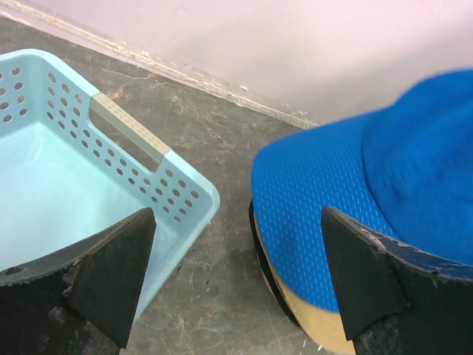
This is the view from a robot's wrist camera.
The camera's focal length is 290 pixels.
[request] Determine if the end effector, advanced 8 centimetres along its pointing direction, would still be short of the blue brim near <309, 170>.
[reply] nope
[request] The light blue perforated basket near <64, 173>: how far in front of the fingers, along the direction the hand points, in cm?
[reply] 10.1 centimetres
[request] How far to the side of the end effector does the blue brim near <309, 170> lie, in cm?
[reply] 5.3 centimetres to the right
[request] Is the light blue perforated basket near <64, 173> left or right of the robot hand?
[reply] left
